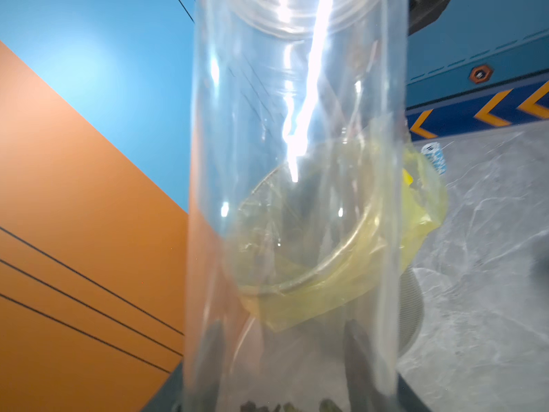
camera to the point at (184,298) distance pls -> Approximately 55.7 cm.
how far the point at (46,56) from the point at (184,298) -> Approximately 49.7 cm.
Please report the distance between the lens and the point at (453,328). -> Approximately 34.8 cm.
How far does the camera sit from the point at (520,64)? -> Approximately 48.2 cm.
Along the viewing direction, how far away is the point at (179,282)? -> Approximately 55.0 cm.
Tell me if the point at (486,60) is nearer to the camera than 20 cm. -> No.
